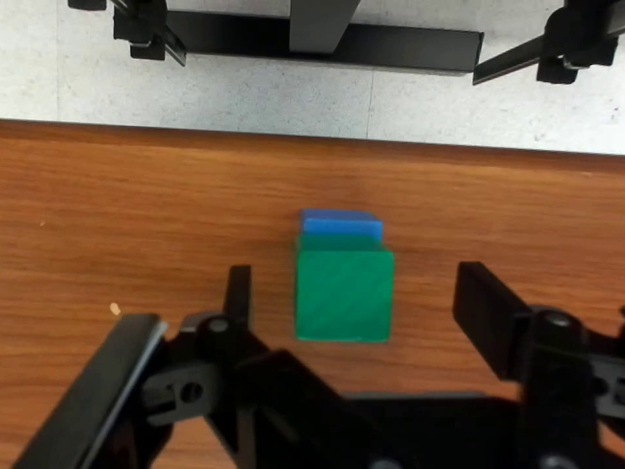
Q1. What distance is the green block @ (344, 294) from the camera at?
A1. 146 mm.

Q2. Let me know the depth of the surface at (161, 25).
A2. Its depth is about 300 mm.

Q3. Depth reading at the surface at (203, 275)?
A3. 208 mm or so.

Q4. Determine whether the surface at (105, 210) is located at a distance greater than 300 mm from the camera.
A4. no

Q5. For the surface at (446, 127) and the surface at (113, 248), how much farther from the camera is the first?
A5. By about 760 mm.

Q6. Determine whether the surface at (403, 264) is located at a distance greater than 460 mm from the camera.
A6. no

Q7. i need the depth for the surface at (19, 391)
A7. That's 212 mm.

